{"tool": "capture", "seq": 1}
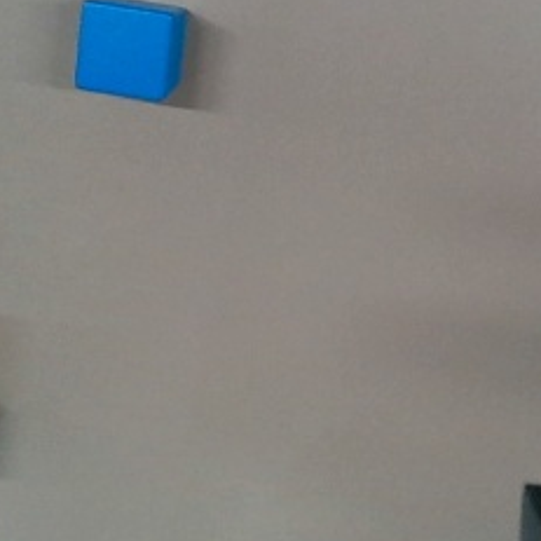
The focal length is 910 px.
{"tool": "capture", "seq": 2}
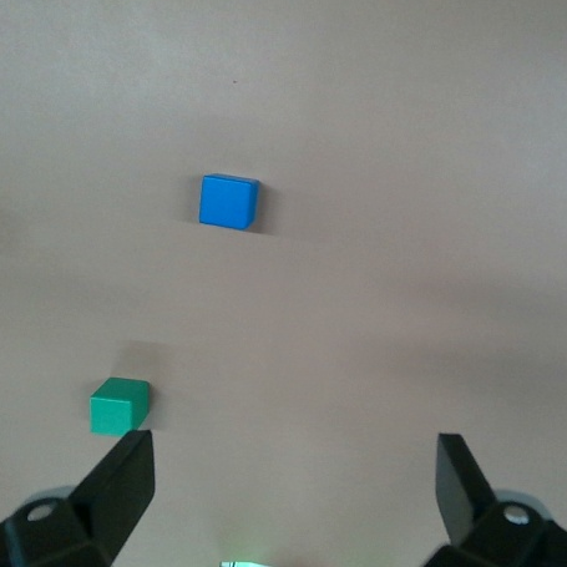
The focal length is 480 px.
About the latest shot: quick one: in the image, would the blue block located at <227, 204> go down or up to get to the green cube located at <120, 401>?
Down
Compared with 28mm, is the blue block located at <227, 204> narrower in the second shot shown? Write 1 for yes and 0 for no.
0
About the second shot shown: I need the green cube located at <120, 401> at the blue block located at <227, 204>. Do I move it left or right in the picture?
Right
